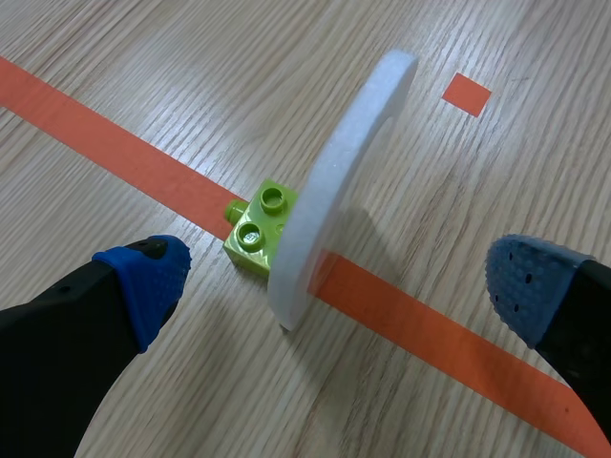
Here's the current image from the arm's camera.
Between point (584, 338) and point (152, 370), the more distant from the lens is point (152, 370).
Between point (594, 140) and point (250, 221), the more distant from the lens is point (594, 140).
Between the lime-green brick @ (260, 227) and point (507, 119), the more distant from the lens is point (507, 119).
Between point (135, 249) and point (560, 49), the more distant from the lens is point (560, 49).
